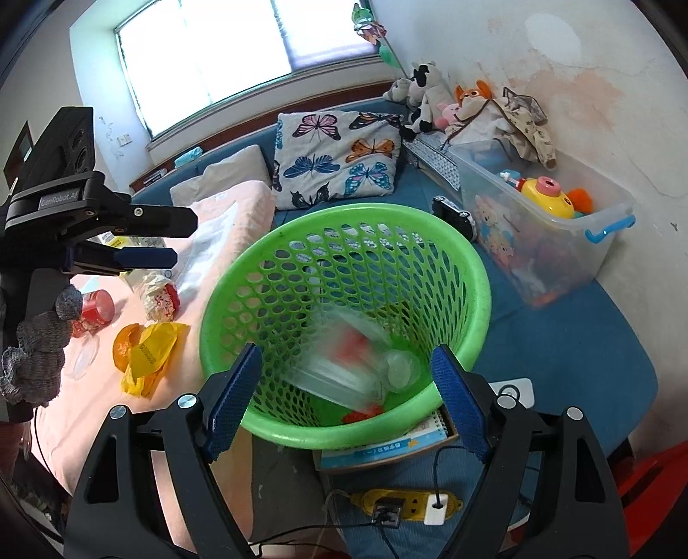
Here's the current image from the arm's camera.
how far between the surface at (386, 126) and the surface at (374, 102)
around 190 mm
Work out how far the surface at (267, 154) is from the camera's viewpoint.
around 1191 mm
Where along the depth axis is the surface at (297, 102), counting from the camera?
around 1309 mm
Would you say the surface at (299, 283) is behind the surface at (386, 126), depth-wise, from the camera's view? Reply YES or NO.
NO
